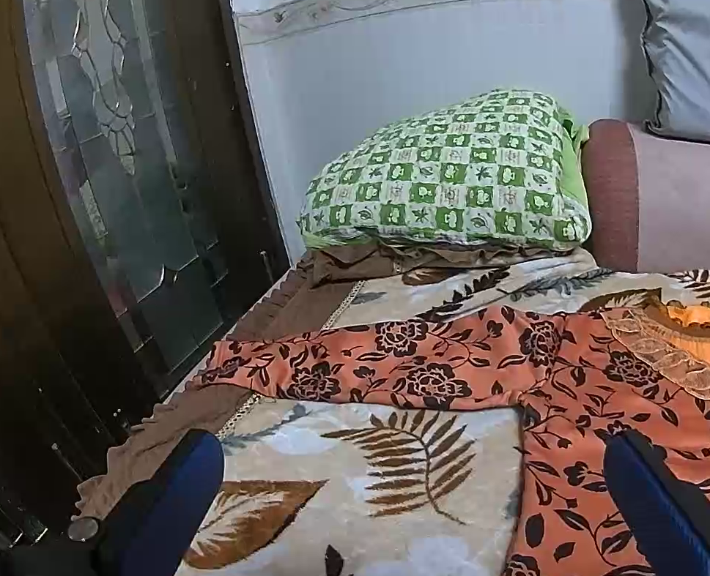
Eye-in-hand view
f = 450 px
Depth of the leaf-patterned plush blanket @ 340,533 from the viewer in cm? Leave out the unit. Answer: 36.0
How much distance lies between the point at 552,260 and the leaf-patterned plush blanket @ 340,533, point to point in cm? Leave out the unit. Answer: 53.3
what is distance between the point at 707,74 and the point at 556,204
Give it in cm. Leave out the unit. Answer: 44.7
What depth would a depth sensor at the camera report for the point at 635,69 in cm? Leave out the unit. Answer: 75.3
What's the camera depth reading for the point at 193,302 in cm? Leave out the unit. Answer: 108.3
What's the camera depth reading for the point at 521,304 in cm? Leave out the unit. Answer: 61.3
